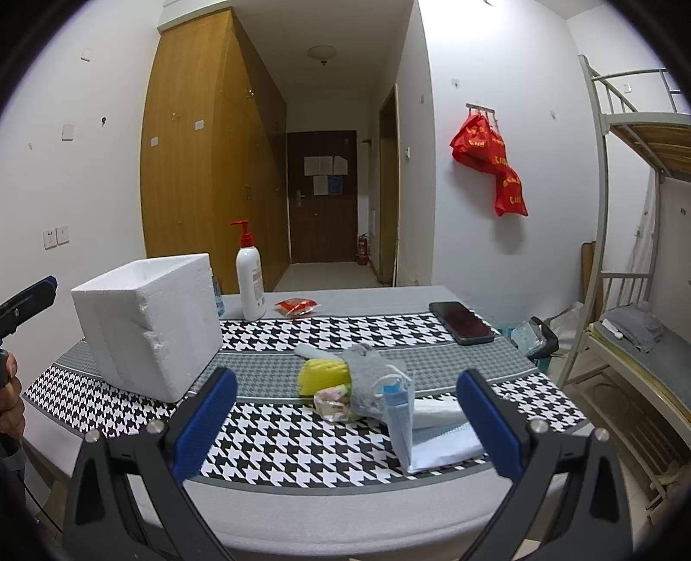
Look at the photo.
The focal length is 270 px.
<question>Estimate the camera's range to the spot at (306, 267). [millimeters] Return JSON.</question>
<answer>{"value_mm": 3819}</answer>
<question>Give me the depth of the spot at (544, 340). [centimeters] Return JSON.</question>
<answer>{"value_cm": 124.5}</answer>
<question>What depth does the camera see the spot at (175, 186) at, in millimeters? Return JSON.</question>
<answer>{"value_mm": 1291}</answer>
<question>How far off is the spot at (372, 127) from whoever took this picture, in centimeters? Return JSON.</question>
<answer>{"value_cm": 296.7}</answer>
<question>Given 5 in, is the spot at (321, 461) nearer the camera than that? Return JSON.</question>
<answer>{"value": false}</answer>
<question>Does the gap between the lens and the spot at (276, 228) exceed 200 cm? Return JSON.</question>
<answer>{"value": true}</answer>
